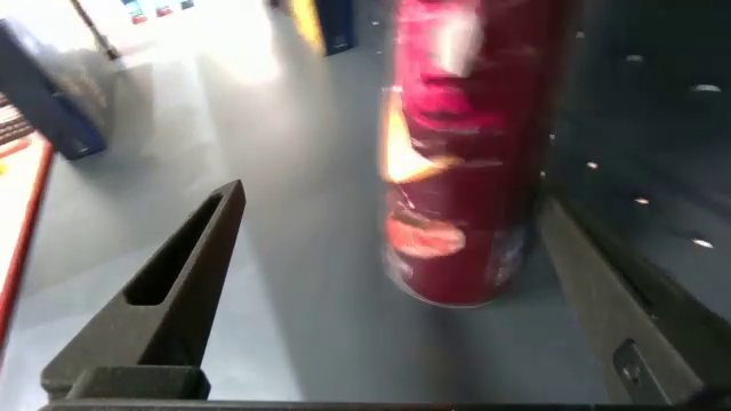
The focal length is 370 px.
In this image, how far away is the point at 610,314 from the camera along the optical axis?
3.30 inches

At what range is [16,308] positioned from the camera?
225mm

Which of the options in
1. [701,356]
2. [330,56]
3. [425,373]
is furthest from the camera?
[330,56]

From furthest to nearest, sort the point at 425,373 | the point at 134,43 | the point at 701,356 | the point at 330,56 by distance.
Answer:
the point at 134,43
the point at 330,56
the point at 425,373
the point at 701,356

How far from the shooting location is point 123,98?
0.379 meters

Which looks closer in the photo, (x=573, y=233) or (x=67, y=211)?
(x=573, y=233)

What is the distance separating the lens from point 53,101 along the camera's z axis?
0.276 meters

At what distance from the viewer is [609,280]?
0.275 feet

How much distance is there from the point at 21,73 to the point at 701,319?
1.224 feet

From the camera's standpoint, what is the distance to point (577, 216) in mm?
101

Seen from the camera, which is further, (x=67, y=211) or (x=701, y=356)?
(x=67, y=211)

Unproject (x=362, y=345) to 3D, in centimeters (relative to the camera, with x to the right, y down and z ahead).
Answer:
(-0.1, 7.2, 19.0)

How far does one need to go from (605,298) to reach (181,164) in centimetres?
29.5

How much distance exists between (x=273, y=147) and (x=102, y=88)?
0.682ft

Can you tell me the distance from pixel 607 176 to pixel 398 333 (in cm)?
12.3

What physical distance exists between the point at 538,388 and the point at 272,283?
14.8 cm

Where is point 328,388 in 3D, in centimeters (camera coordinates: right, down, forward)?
(-1.7, 8.8, 17.8)

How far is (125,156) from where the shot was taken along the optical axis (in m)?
0.312

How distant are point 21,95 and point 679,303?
0.376 meters

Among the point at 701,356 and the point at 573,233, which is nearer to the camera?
the point at 701,356

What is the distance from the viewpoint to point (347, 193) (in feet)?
0.821

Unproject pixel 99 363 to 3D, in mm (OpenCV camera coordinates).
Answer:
(-46, 28, 64)

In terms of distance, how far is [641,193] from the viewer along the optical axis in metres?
0.152
